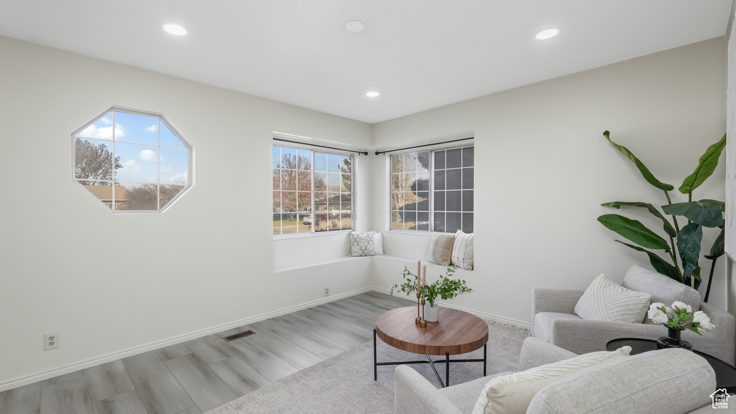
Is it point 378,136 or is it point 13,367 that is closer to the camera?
point 13,367

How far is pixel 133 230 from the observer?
10.0 ft

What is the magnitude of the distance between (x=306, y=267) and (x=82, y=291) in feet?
7.33

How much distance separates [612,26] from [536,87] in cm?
113

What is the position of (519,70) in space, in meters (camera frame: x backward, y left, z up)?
(-3.17, -1.41, 1.26)

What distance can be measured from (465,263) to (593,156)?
1.78m

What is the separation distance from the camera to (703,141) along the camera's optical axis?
2.65 m

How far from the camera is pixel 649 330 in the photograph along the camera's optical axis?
2.11 meters

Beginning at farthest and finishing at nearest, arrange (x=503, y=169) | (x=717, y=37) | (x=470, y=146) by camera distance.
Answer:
(x=470, y=146) > (x=503, y=169) > (x=717, y=37)

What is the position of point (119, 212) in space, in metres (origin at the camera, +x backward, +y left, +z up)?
(-3.00, 2.19, -0.05)

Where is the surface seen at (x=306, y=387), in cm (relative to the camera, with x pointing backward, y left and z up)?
(-249, 45, -132)

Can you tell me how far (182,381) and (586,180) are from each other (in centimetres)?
385

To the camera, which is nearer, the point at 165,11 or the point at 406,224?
the point at 165,11

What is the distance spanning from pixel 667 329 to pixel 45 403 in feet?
13.2

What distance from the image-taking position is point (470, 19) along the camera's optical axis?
90.0 inches

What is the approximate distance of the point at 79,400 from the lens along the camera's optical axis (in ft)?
7.69

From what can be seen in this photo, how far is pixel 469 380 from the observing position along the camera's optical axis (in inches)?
102

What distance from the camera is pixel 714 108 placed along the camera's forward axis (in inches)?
103

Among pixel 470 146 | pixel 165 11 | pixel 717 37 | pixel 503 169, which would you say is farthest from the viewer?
pixel 470 146

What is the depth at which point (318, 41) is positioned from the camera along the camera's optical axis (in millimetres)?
2594

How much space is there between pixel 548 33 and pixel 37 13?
3443 millimetres

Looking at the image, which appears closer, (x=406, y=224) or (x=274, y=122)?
(x=274, y=122)

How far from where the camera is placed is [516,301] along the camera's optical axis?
3.70m
